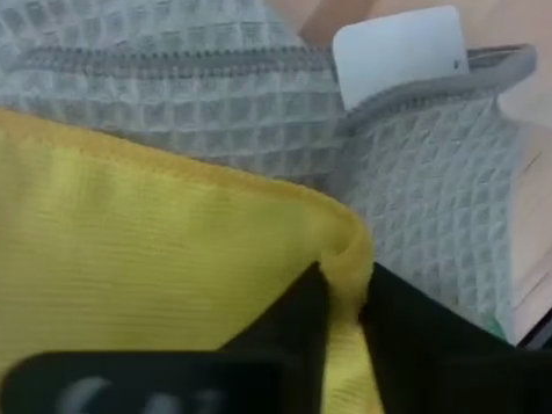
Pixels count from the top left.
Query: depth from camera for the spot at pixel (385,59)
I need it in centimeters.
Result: 9.5 centimeters
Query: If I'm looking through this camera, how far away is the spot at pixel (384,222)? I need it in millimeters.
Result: 102 millimeters
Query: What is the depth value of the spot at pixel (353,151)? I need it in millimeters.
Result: 98 millimeters
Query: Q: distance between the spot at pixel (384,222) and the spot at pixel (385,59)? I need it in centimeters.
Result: 4.3 centimeters
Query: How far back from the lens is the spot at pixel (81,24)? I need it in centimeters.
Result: 9.8 centimeters
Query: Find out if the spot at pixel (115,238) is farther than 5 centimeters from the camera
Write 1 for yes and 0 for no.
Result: 1
